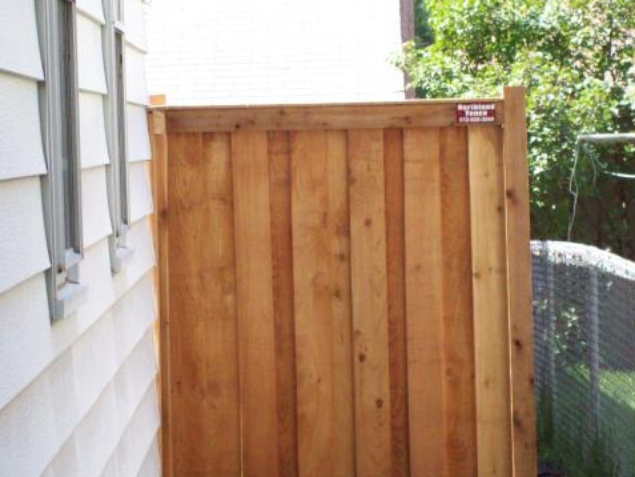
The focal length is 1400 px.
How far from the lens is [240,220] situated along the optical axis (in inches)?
246

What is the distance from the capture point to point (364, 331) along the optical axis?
20.5ft

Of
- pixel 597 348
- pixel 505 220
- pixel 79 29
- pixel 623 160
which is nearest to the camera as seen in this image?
pixel 79 29

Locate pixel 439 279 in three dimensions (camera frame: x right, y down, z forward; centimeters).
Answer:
(54, 18, 622)

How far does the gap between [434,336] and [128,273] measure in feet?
5.57

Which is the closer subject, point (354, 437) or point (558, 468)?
point (354, 437)

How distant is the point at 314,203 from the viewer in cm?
623

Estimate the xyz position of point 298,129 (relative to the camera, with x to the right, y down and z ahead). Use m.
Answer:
(-0.08, -0.48, 6.20)

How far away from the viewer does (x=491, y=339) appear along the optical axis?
6196mm

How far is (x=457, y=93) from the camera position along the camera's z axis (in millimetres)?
11735

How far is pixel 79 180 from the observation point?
12.5 feet

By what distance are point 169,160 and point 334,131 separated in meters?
0.75

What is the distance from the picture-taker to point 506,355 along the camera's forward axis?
20.3 feet

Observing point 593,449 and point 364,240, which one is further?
point 593,449

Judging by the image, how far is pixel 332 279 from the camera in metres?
6.24

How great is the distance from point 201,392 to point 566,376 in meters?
2.92

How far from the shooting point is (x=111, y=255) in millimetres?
4543

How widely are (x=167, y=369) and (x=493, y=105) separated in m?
1.87

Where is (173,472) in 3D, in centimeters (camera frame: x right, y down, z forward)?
(-65, 105, 630)

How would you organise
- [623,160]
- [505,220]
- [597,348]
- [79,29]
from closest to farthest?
[79,29], [505,220], [597,348], [623,160]

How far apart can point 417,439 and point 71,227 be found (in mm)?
2831

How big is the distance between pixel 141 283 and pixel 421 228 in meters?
1.32

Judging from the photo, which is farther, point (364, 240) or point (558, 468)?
point (558, 468)
